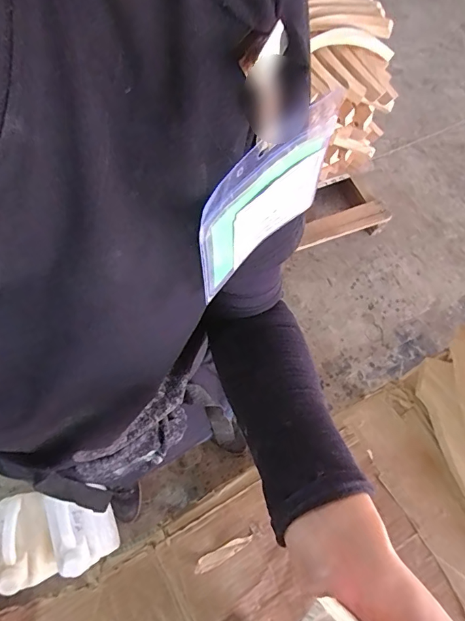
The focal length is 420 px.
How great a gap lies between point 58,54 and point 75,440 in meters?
0.27

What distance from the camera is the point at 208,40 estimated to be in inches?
6.24

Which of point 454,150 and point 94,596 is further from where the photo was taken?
point 454,150

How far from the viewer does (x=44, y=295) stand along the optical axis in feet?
0.71

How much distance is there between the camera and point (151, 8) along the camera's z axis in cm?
15.3

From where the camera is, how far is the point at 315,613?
17.9 centimetres

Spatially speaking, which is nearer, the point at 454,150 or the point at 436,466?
the point at 436,466

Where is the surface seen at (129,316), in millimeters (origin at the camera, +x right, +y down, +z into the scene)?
(-55, 3, 224)

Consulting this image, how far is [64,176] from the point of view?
18.0 centimetres

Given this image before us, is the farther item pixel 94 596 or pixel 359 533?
pixel 94 596

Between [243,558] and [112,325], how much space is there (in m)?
0.46

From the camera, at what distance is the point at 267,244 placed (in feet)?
0.87

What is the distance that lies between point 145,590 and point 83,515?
1.912 ft

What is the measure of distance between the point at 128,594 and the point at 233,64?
0.60m

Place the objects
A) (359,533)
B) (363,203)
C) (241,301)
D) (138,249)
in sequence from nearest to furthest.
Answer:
(138,249) → (359,533) → (241,301) → (363,203)

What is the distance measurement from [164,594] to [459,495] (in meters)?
0.42

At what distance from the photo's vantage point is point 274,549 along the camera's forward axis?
21.76 inches

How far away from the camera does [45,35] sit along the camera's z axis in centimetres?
15.3

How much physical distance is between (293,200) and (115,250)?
0.11 metres

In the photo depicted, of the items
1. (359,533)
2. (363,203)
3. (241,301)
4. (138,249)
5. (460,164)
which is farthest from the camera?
(460,164)

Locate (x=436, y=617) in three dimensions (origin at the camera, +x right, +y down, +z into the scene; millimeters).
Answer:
(99, 150, 205)

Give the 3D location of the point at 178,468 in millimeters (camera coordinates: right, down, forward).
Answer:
(-167, 490, 1304)

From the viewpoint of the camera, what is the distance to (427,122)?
1.91 m
